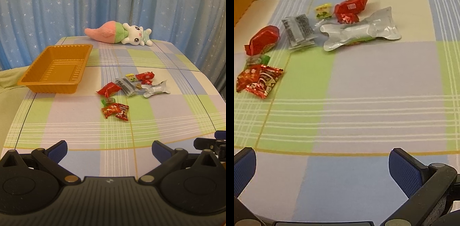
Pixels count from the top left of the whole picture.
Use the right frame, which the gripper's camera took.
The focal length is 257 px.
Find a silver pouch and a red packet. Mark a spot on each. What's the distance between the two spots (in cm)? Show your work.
Silver pouch: at (360, 30), depth ≈ 35.9 cm
Red packet: at (262, 39), depth ≈ 39.4 cm
Difference across the image ≈ 14.9 cm
Depth difference = 39.4 - 35.9 = 3.5 cm
Distance = √(difference across the image² + depth difference²) = √(14.9² + 3.5²) = 15.3 cm
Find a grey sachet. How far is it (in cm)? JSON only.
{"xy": [298, 31], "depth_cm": 39.0}
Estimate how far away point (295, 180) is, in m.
0.262
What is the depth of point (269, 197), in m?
0.255
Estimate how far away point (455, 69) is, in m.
0.301
